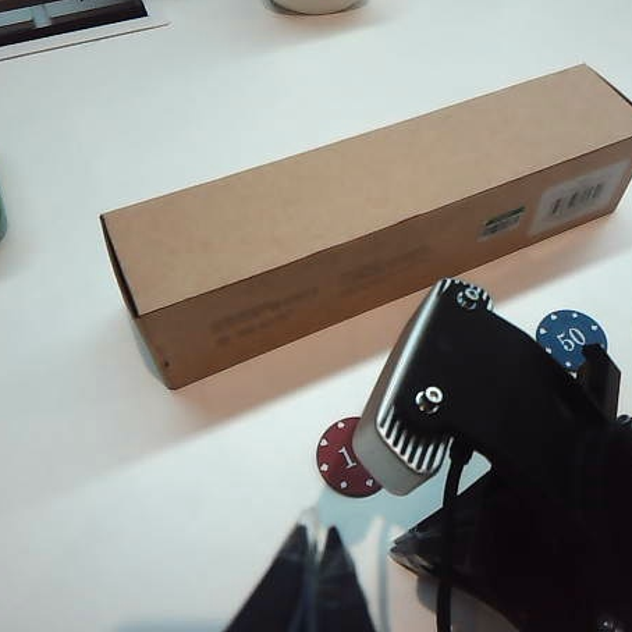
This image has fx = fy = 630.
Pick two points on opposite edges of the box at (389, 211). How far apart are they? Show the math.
Actual span ≈ 9.0 cm
Endpoints: (360, 135), (419, 288)
Span in the image = sqrt((419 - 360)^2 + (288 - 135)^2) = 164 px
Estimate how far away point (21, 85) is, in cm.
44.1
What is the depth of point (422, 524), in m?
0.265
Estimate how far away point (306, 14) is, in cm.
50.3
